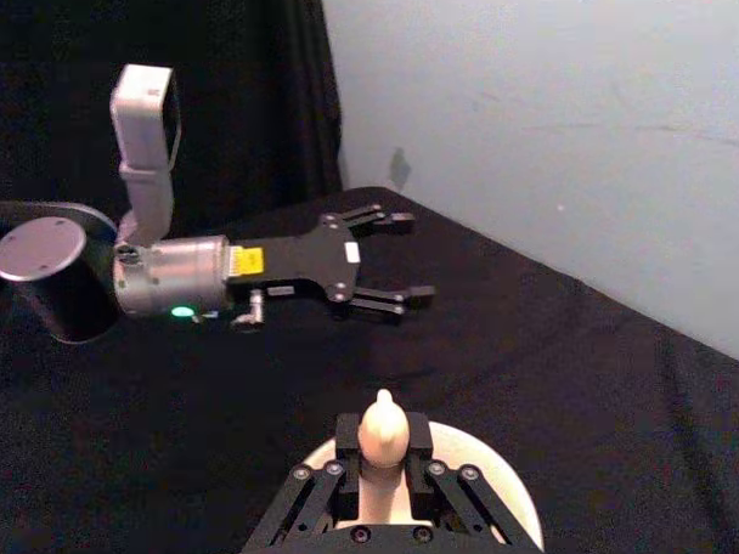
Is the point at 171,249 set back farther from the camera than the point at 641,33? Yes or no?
no
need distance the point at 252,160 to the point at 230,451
roughly 69.1 cm
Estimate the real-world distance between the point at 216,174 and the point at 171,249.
roughly 63.2 cm
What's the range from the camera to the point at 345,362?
roughly 45.6 cm
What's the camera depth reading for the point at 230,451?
roughly 37.4 cm
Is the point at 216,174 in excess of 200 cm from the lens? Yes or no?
no
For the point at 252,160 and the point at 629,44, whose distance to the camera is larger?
the point at 252,160
